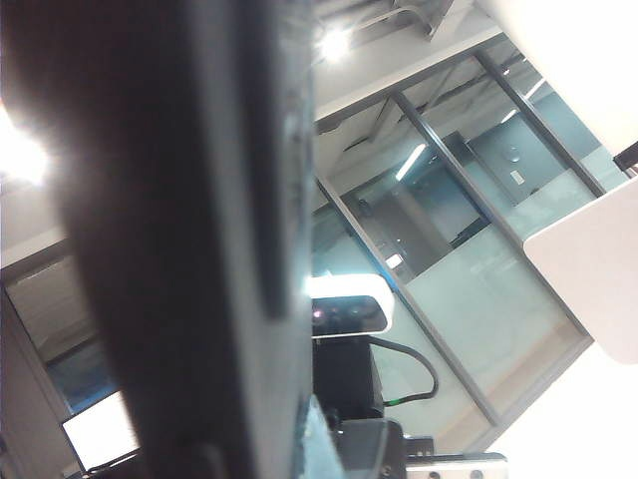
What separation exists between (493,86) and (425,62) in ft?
2.909

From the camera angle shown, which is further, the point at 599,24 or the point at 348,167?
the point at 348,167

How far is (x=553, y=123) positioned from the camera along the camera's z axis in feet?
12.798

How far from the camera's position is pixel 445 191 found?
3.725m

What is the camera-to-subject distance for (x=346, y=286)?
0.235 meters

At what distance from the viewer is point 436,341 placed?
10.925 feet

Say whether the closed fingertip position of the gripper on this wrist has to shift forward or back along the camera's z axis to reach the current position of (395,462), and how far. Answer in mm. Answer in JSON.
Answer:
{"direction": "forward", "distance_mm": 119}

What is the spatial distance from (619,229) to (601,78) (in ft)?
8.867

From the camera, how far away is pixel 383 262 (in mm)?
3437

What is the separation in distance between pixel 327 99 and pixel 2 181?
2086 mm

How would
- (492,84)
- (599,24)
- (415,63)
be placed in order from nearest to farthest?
(599,24) → (415,63) → (492,84)

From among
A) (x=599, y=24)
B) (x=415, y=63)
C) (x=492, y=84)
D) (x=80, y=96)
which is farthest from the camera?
(x=492, y=84)

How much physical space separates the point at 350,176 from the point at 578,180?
75.84 inches

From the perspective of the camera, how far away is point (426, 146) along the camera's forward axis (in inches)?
150.99

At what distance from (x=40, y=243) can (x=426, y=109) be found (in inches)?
120.31

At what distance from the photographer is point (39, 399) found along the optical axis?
7.548 ft

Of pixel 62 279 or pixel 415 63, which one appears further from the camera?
pixel 415 63

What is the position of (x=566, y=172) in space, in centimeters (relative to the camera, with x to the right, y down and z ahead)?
(204.1, -55.6, 384.4)

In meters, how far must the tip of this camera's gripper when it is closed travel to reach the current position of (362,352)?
0.157

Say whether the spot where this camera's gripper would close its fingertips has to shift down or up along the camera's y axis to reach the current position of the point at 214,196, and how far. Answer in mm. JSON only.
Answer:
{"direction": "up", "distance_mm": 42}

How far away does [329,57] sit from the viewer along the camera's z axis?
344.2cm

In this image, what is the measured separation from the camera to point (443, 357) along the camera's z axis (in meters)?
3.321

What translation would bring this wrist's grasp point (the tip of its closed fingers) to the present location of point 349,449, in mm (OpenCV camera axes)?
(20, 60, 113)

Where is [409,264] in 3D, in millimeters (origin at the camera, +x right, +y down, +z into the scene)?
(654, 208, 3506)

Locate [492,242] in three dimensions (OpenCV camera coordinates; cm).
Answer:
(134.1, 3.9, 362.3)

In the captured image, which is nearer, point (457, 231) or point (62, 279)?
point (62, 279)

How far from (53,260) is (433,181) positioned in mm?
2773
